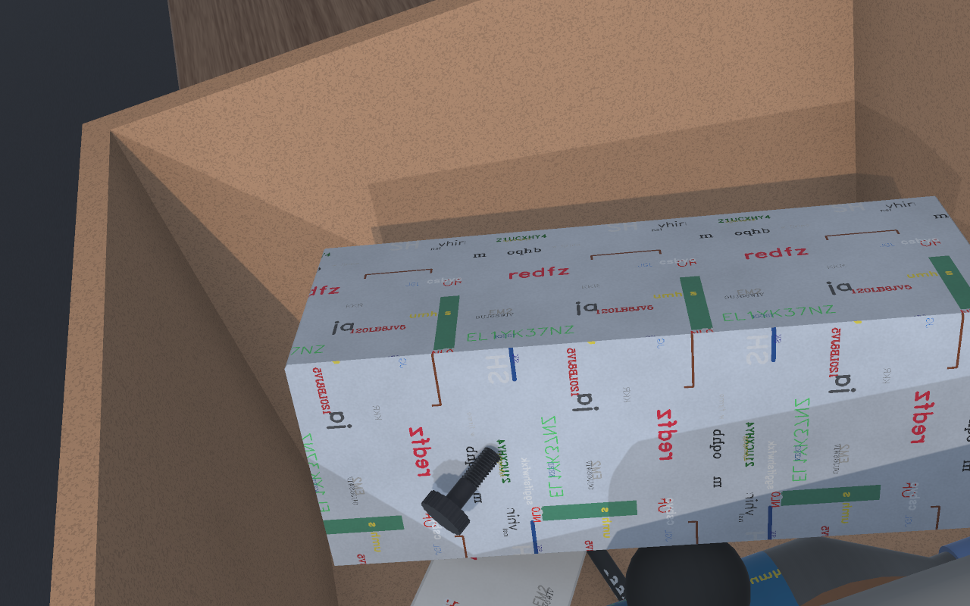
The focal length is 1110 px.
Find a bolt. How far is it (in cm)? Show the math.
Position in the image: (460, 494)
Endpoints: (438, 522), (494, 451)
Apparent size = √((494 − 438)² + (522 − 451)²) = 90 px
Actual size ≈ 2.6 cm
Depth = focal length × actual size ÷ apparent size = 1110 × 2.6 ÷ 90 = 32.1 cm
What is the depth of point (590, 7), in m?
0.41
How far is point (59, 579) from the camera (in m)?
0.26
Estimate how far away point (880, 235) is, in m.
0.34
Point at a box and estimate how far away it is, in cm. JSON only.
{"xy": [642, 382], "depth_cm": 31.5}
